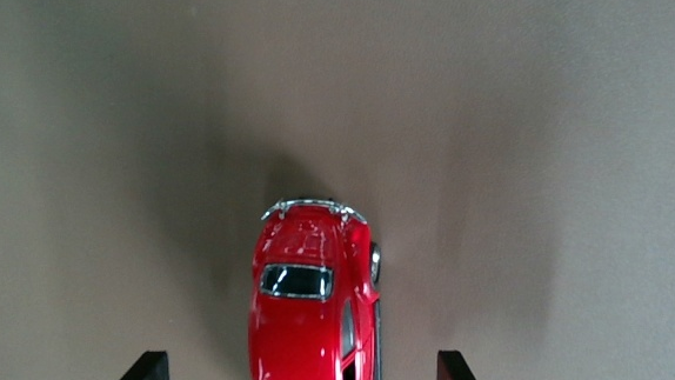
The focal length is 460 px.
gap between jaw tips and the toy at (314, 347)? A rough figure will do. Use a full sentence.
The gap from the gripper tips to the toy at (314, 347) is around 2 cm.
